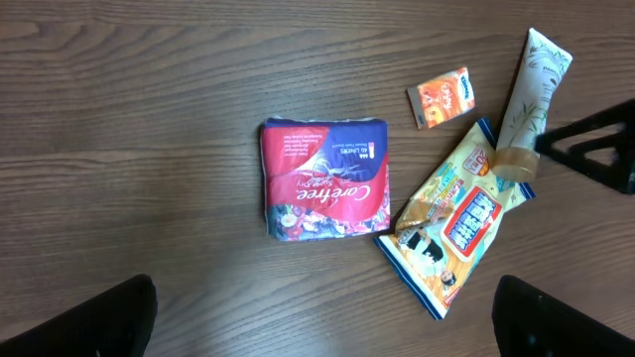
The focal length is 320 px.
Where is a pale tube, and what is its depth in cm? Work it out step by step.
Location: (532, 89)
Opposite edges: (508, 101), (547, 112)
Apparent span = √((547 - 508)² + (112 - 101)²) = 41 px
True span ≈ 5.1 cm
Distance = focal length · true span / apparent span = 320 · 5.1 / 41 = 39.8 cm
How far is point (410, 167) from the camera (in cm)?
40.9
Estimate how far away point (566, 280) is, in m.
0.491
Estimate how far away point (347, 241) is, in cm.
39.5
